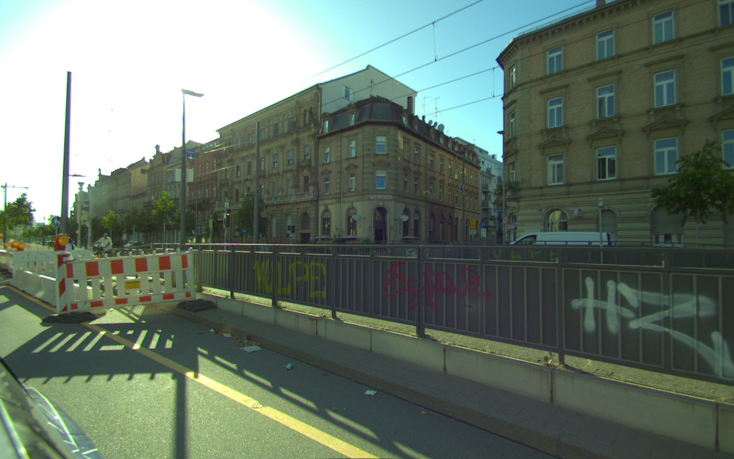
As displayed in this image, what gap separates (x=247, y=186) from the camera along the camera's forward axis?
181 ft

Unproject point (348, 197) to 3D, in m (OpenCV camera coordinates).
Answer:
(-1.37, -3.15, 39.75)

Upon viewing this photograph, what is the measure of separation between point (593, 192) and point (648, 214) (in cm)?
313

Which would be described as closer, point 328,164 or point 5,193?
point 328,164

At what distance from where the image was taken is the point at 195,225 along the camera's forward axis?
190ft

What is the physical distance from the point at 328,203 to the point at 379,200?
696cm

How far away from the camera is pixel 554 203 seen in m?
25.7

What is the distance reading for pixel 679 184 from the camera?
61.3 ft

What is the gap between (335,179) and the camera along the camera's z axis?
136ft

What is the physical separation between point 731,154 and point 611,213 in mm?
6100

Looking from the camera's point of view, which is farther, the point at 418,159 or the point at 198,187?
the point at 198,187

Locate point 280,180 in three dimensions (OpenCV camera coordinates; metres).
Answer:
(-10.43, -5.99, 48.93)

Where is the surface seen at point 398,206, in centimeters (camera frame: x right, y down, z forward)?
(385, -219, 3914)

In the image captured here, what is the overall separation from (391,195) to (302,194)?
11.7 m

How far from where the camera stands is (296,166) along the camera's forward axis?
152ft

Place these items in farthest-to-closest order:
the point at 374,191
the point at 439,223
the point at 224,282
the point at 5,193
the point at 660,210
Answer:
the point at 5,193 → the point at 439,223 → the point at 374,191 → the point at 660,210 → the point at 224,282

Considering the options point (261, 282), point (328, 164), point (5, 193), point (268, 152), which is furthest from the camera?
point (5, 193)

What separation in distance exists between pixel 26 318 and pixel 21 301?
2895 millimetres

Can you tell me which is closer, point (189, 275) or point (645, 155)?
point (189, 275)

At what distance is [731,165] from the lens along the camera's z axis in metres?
20.1

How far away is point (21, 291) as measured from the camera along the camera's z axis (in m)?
10.8

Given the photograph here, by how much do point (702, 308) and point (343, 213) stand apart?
3820 cm

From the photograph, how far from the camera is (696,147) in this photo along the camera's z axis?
20835 mm
